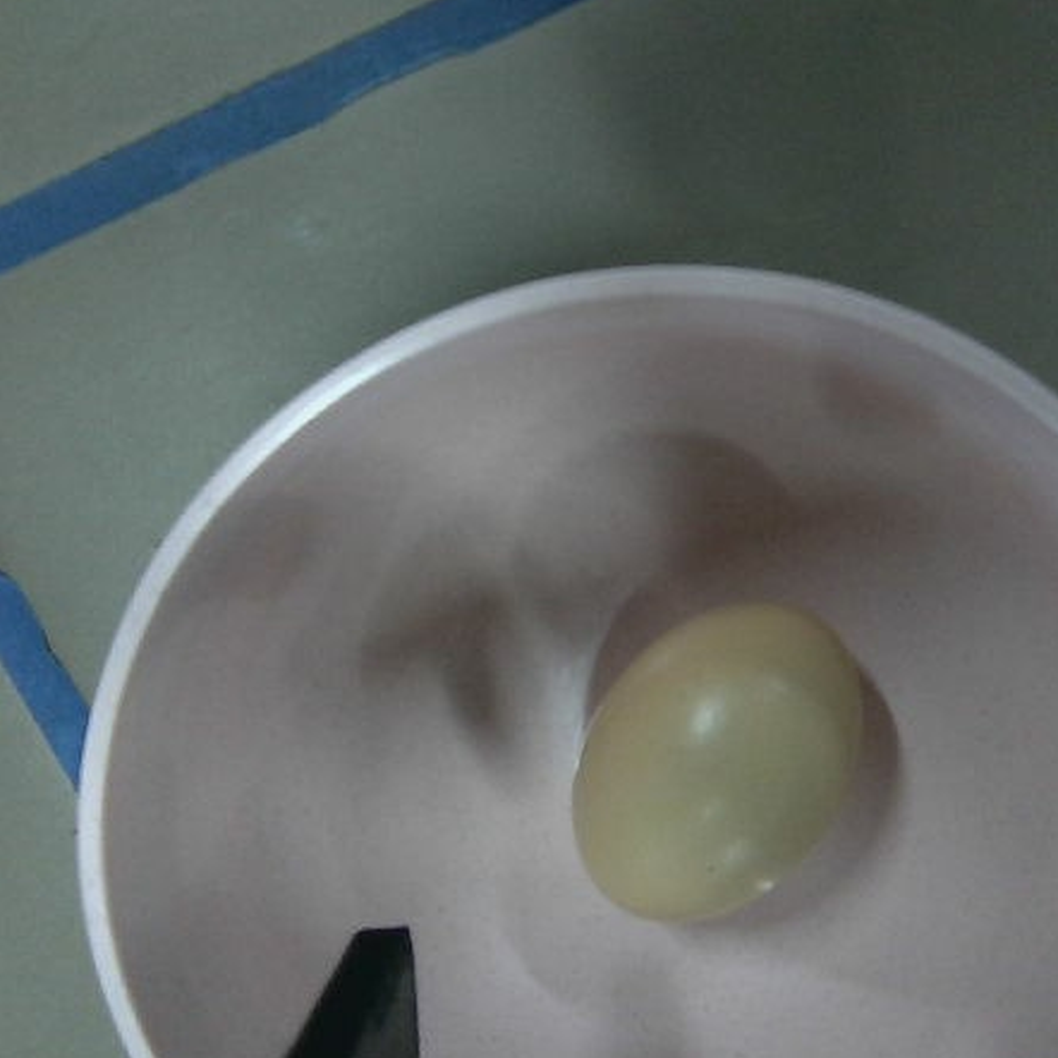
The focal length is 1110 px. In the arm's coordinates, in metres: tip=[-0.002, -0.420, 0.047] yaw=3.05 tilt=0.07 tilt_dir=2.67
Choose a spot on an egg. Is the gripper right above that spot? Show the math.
Egg: pixel (721, 750)
Where the gripper would land: (728, 907)
Gap right in the picture ≈ 0.000 m
Gap up in the picture ≈ 0.026 m
Picture right, in the arm's axes = (cos(yaw), sin(yaw)) = (cos(3.05), sin(3.05)) = (-0.996, 0.091)
Picture up, in the arm's axes = (-sin(yaw), cos(yaw)) = (-0.091, -0.996)
Move = gap right * picture right + gap up * picture up = 0.000 * (-0.996, 0.091) + 0.026 * (-0.091, -0.996) = (-0.002, -0.026) m
Goal = tip + move = (-0.002, -0.420) + (-0.002, -0.026) = (-0.004, -0.446) m
Length of the move = sqrt((-0.002)^2 + (-0.026)^2) = 0.026 m
Lined up (within 0.02 m)? 0.026 >= 0.02, so no
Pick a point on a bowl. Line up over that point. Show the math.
Bowl: pixel (369, 647)
Where the gripper would land: (728, 907)
Gap right in the picture ≈ -0.058 m
Gap up in the picture ≈ 0.040 m
Picture right, in the arm's axes = (cos(yaw), sin(yaw)) = (cos(3.05), sin(3.05)) = (-0.996, 0.091)
Picture up, in the arm's axes = (-sin(yaw), cos(yaw)) = (-0.091, -0.996)
Move = gap right * picture right + gap up * picture up = -0.058 * (-0.996, 0.091) + 0.040 * (-0.091, -0.996) = (0.054, -0.045) m
Goal = tip + move = (-0.002, -0.420) + (0.054, -0.045) = (0.052, -0.465) m
Length of the move = sqrt(0.054^2 + (-0.045)^2) = 0.070 m
Already lined up (within 0.02 m)? 0.070 >= 0.02, so no
